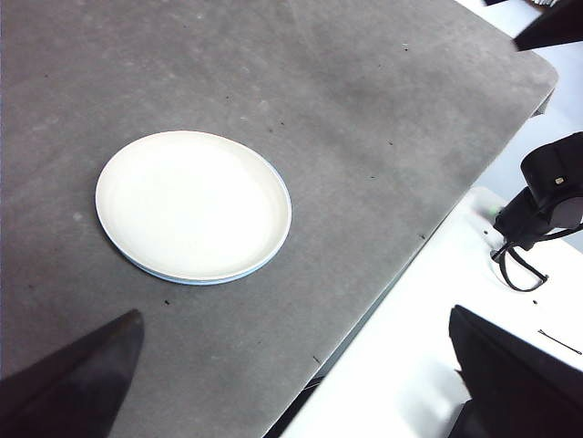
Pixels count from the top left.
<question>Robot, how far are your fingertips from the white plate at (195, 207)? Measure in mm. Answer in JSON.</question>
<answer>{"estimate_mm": 374}</answer>
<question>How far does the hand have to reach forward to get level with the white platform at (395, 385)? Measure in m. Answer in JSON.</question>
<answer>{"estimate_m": 0.228}</answer>
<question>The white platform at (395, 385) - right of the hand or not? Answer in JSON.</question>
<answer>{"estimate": true}</answer>
